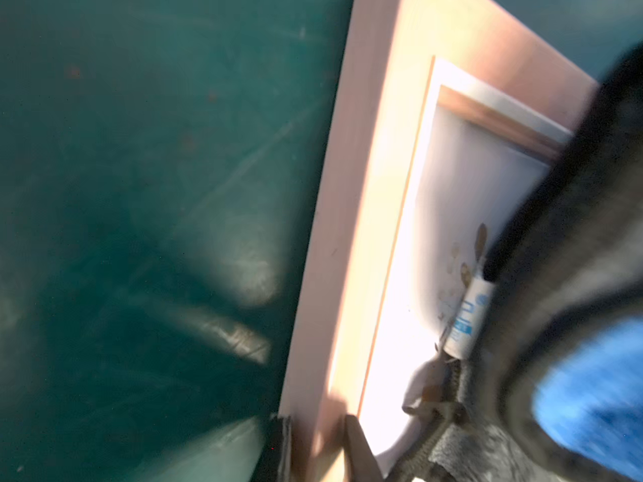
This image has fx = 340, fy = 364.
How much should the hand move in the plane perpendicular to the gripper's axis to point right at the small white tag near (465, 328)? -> Jog 4.8 cm right and 0.7 cm up.
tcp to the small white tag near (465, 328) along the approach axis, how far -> The small white tag near (465, 328) is 2.0 cm ahead.
